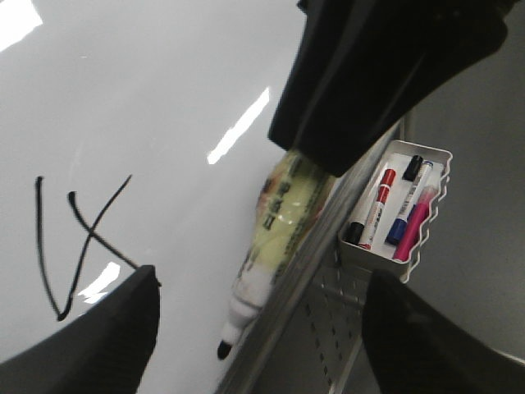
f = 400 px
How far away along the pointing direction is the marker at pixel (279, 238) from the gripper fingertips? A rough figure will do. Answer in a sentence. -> The forward distance from the fingertips along the approach axis to the marker at pixel (279, 238) is 4 cm.
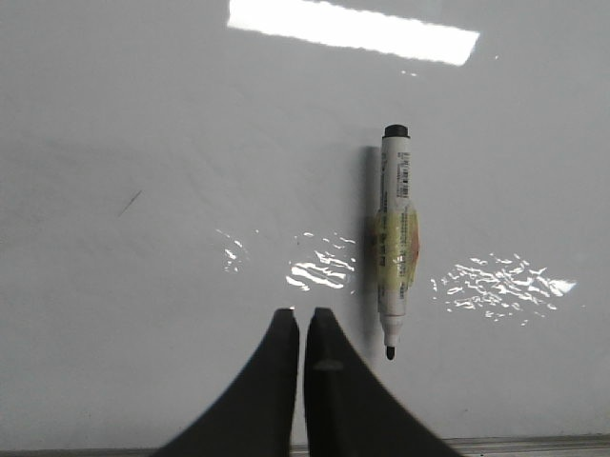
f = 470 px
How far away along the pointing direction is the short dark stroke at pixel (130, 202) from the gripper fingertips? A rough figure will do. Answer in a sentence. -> The forward distance from the fingertips along the approach axis to the short dark stroke at pixel (130, 202) is 14 cm.
